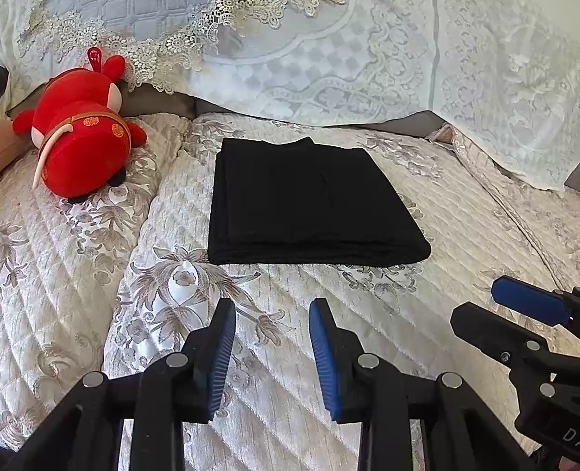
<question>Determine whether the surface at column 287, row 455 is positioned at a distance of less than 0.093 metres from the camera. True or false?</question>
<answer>false</answer>
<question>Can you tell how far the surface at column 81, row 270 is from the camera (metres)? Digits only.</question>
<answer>0.223</answer>
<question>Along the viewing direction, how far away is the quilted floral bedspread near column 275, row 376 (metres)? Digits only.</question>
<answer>0.184</answer>
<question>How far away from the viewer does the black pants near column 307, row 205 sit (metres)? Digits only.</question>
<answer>0.279</answer>
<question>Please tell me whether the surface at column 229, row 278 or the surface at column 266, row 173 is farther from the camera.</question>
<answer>surface at column 266, row 173</answer>
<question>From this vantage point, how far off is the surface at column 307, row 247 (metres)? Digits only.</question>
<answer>0.255</answer>
